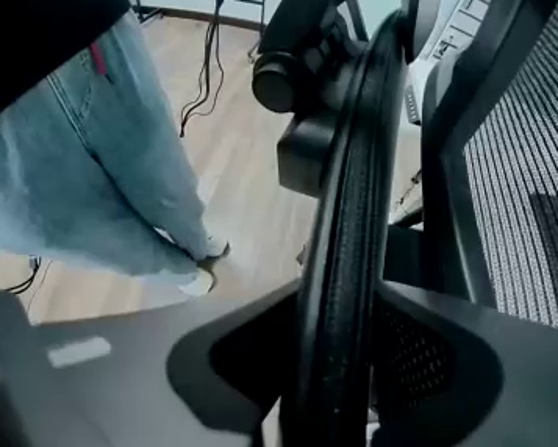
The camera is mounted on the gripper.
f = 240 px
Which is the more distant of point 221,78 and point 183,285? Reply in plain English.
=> Of the two, point 221,78 and point 183,285, the farther is point 221,78.
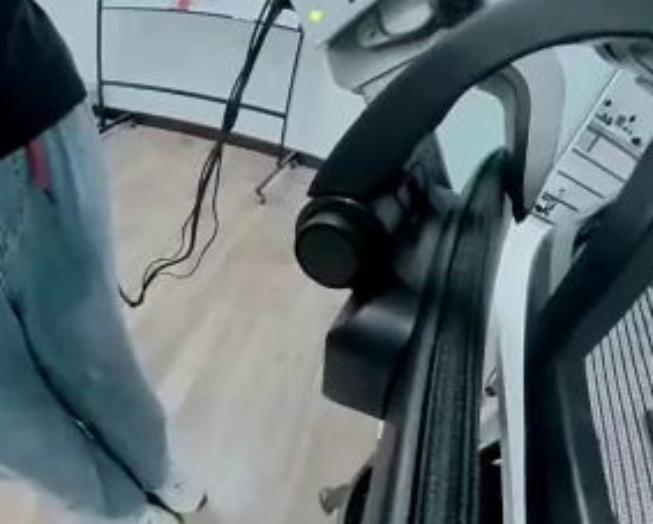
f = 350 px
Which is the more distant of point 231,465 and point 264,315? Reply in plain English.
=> Of the two, point 231,465 and point 264,315, the farther is point 264,315.
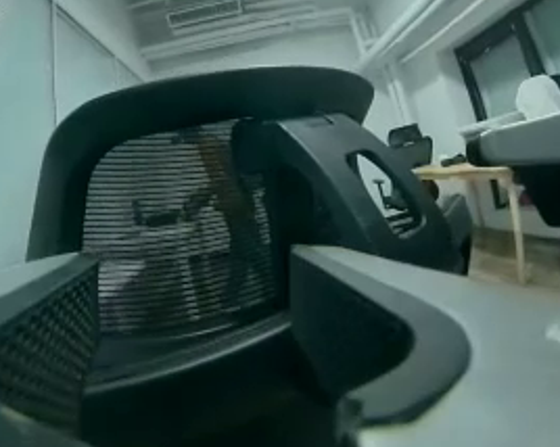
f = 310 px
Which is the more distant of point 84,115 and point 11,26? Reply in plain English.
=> Of the two, point 84,115 and point 11,26, the farther is point 11,26.
